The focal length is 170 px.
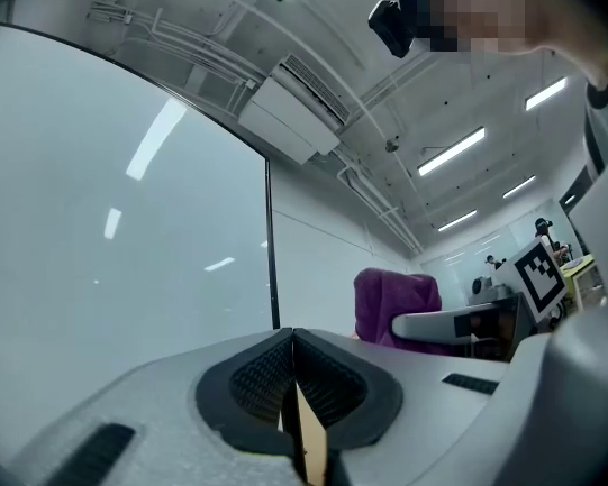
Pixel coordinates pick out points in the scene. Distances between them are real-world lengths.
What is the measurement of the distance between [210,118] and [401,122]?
116.98 inches

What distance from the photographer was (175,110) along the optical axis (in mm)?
291

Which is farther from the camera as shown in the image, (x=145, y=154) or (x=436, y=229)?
(x=436, y=229)

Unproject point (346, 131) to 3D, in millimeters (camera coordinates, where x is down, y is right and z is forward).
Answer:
(-1675, 667, 2295)

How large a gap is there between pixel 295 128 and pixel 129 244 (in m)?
1.77

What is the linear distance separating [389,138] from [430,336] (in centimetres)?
322.2

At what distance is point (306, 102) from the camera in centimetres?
134.4

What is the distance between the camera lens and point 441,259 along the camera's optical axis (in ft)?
14.52

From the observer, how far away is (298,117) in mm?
1411

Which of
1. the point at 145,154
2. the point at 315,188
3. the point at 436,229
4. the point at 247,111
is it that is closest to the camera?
the point at 145,154

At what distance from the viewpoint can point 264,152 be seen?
6.071 feet

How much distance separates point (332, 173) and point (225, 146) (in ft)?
8.27

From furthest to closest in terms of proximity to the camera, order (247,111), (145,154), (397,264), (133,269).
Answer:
(397,264), (247,111), (145,154), (133,269)

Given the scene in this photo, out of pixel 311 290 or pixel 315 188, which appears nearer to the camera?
pixel 311 290

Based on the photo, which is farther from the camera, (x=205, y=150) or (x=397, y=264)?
(x=397, y=264)

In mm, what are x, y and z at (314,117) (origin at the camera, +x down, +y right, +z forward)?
(-1211, 116, 1428)

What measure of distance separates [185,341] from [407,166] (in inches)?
155.68

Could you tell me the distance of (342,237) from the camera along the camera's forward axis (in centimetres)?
225.1

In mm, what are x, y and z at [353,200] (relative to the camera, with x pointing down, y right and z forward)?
(-811, 946, 3159)

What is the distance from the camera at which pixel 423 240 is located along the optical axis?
487.8 centimetres

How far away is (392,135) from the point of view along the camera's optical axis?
237.9 cm

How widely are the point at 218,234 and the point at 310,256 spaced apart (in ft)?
4.47

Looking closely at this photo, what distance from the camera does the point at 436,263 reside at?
450.4cm
